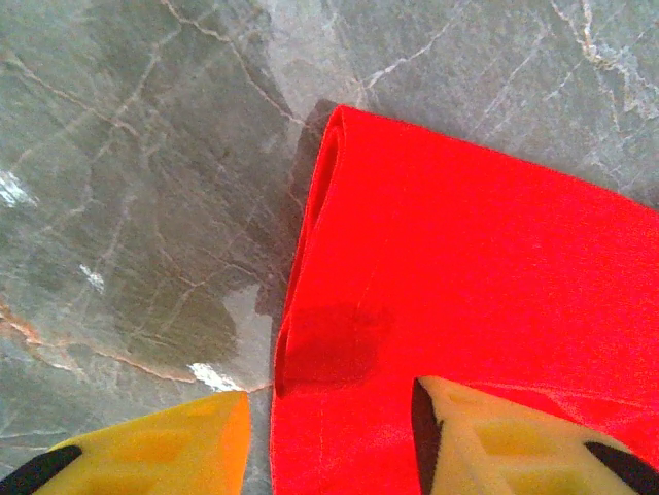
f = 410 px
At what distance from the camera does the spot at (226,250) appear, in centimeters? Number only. 9.1
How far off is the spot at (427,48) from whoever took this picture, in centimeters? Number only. 8.5
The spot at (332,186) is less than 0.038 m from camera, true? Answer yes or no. No.
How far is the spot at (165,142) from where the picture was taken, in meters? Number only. 0.078
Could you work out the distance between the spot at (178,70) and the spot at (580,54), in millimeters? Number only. 92
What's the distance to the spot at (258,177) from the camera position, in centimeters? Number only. 8.6
